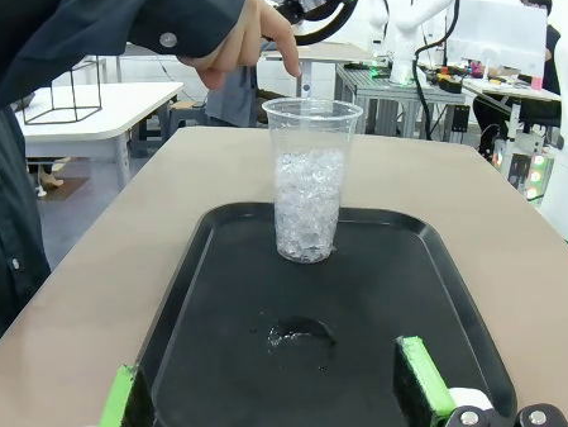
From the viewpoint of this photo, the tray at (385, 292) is 0.409 metres away.
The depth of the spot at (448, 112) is 2.401 metres.
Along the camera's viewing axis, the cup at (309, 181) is 0.404 metres out.
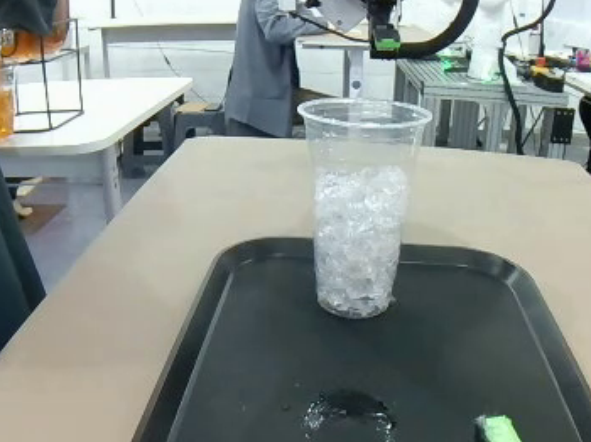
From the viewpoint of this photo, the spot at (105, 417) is 0.338 metres away.
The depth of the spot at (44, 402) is 0.347 metres.
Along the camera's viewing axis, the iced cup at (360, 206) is 0.402 metres out.
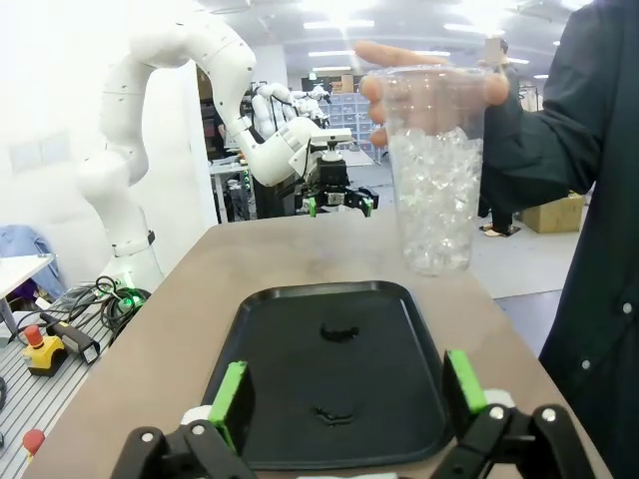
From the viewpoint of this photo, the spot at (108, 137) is 0.693 metres away.
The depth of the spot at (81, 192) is 0.659 metres.
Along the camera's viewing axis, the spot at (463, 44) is 5.031 metres out.
